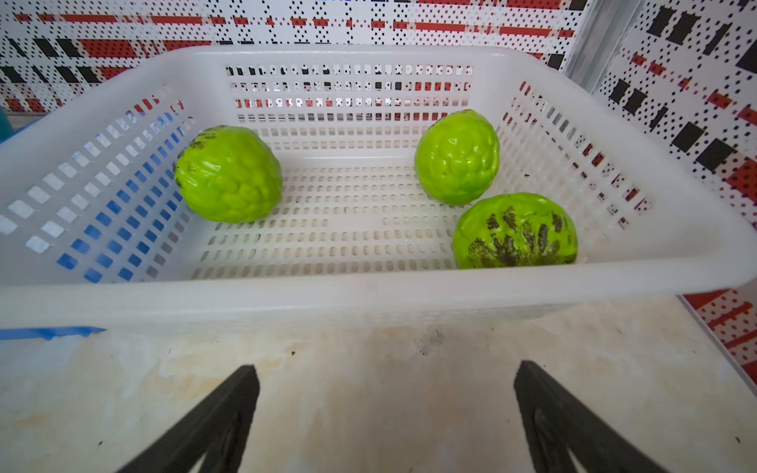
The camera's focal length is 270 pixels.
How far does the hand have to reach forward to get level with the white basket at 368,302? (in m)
Approx. 0.009 m.

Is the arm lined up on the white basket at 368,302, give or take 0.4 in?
No.

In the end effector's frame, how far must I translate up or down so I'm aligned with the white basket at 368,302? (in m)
0.027 m up.

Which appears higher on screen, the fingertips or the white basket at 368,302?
The white basket at 368,302.

